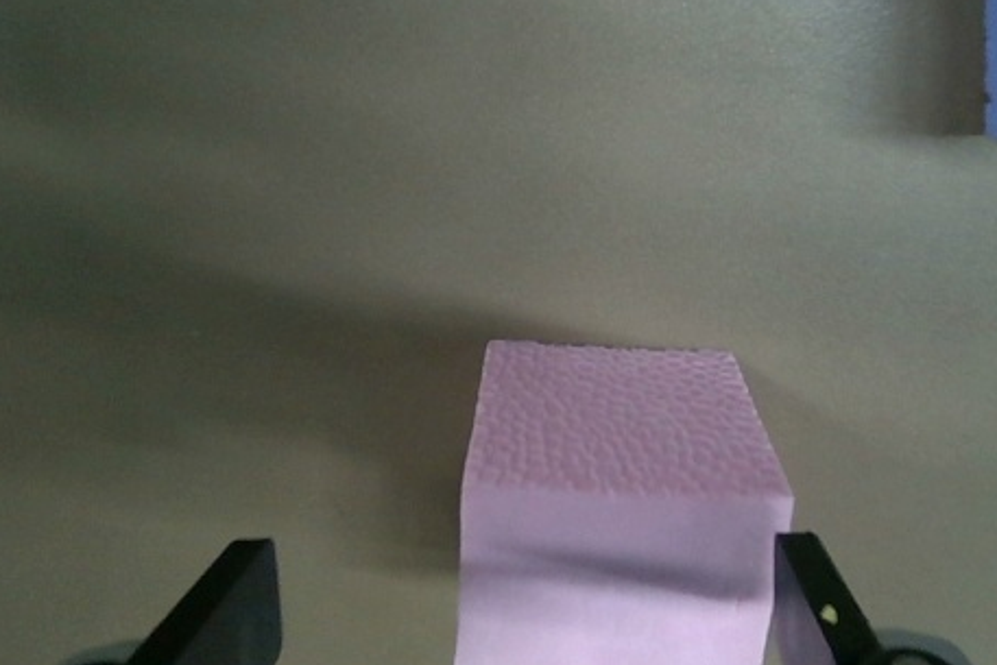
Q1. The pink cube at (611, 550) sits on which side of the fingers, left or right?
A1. Right.

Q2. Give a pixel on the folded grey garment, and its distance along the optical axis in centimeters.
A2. Not in frame.

